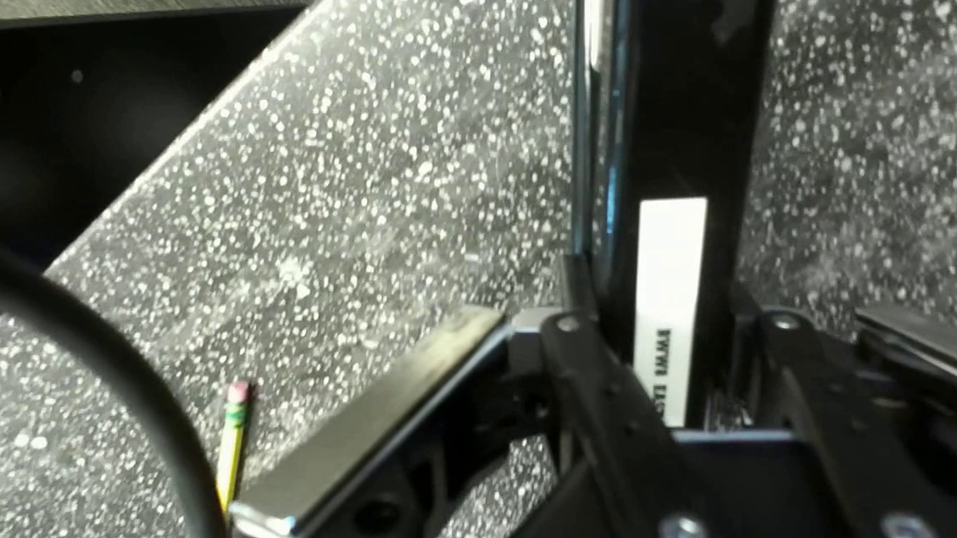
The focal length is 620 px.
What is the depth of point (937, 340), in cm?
12.1
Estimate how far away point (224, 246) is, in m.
0.227
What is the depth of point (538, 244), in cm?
22.7
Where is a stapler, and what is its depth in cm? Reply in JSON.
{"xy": [687, 148], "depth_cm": 11.9}
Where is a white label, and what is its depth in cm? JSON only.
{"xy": [675, 284], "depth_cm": 13.1}
